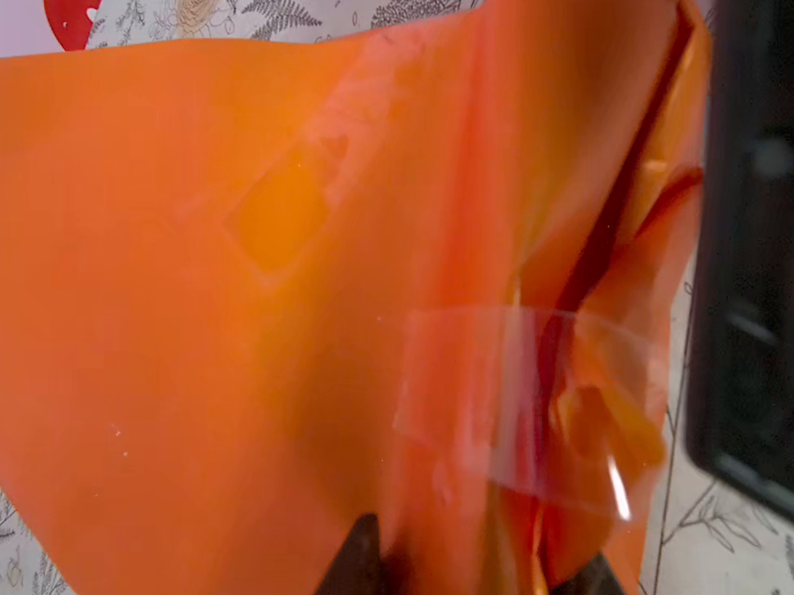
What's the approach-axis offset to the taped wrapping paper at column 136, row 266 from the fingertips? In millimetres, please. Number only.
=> 60
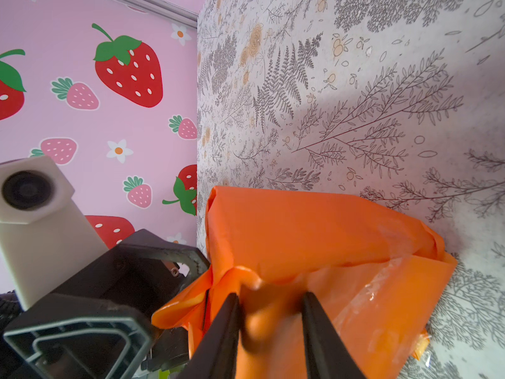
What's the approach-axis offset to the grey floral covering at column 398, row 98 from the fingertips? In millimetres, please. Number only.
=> 116
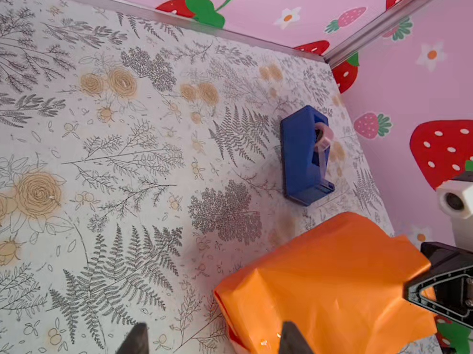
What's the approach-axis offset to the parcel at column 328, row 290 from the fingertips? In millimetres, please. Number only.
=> 158
